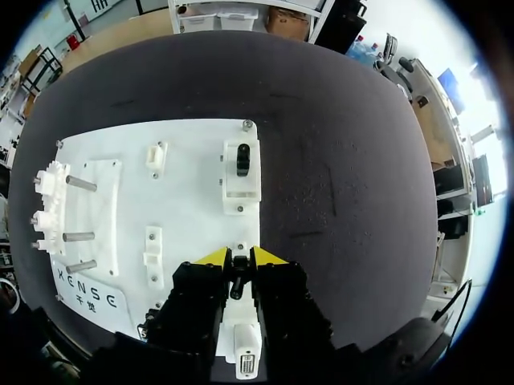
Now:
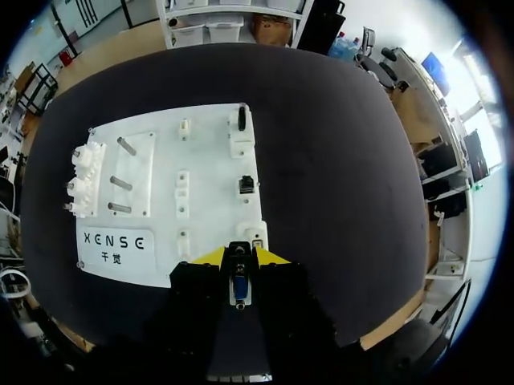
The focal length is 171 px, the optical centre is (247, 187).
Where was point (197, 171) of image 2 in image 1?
[172, 228]
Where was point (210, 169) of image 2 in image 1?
[190, 228]
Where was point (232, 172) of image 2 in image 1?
[223, 236]
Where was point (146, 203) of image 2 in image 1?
[112, 261]
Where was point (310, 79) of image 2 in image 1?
[340, 89]
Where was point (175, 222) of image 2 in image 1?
[148, 290]
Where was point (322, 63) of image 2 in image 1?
[352, 70]
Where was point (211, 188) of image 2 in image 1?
[192, 257]
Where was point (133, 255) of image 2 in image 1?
[107, 309]
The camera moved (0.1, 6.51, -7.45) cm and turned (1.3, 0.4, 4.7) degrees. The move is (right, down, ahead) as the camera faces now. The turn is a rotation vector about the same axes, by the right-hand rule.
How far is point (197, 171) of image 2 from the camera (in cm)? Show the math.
Match in image 1: (172, 228)
Lens distortion: too large to triangulate
Estimated depth: about 20.8 cm
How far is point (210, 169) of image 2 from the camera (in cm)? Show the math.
Match in image 1: (190, 228)
Lens distortion: small
Corrected for the turn = (190, 228) rotated by (-1.3, -0.4, -4.7) degrees = (192, 237)
Shift in y = 237 - 169 = 68 px
Pixels from centre = 237 - 187 = 50 px
Depth = (focal length * move down - pixels from centre * move ahead) / shift = (171 * 6.51 - 50 * (-7.45)) / 68 = (1113.21 - (-372.5)) / 68 = 1485.71 / 68 = 21.8 cm
